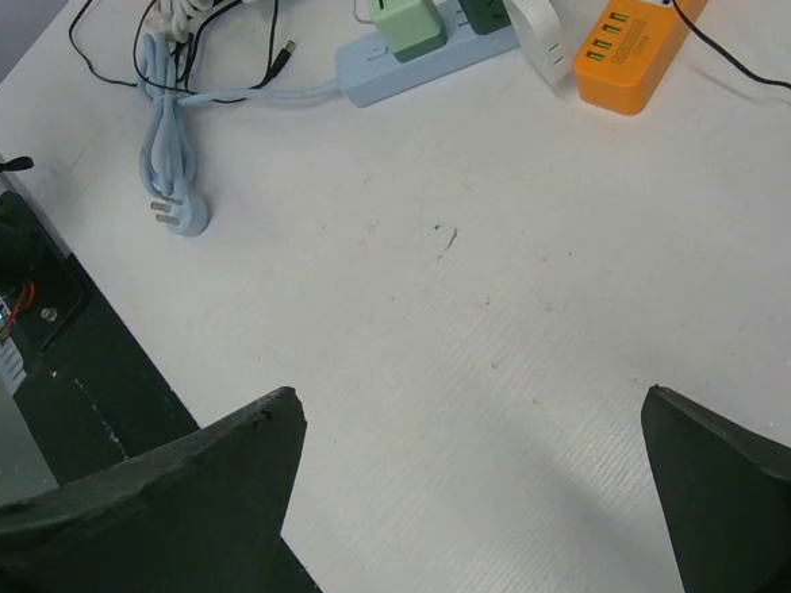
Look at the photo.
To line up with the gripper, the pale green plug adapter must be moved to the right in this image.
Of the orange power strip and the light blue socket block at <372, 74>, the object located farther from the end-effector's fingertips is the light blue socket block.
